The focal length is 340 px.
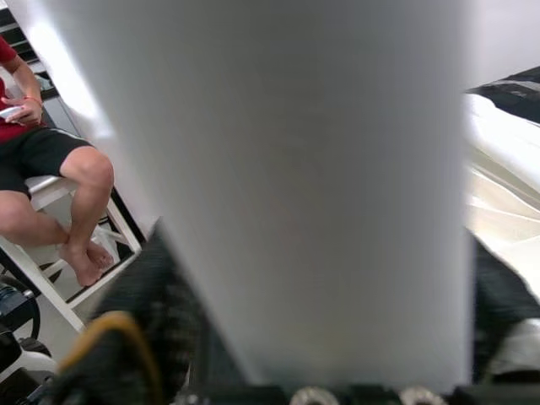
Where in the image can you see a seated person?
(51, 161)

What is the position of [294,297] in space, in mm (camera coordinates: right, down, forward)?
(4, 18, 61)

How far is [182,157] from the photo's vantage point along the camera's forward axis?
5.4 centimetres

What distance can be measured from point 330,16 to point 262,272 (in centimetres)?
4.1

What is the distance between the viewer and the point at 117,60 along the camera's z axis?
1.98 inches

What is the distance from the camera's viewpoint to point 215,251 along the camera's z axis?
0.202 feet

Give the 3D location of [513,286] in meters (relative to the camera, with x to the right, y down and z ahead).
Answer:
(0.048, 0.018, 0.067)

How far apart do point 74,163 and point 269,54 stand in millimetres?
1064

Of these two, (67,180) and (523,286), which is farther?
(67,180)

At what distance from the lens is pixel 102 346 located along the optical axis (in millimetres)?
62

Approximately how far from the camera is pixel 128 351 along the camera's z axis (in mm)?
64

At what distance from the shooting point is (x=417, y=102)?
1.80 inches

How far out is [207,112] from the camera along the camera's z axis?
5.0 centimetres

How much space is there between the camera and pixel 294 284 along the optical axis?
0.060 metres

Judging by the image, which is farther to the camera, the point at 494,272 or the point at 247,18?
the point at 494,272

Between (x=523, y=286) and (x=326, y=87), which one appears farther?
(x=523, y=286)

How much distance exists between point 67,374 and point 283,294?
39mm
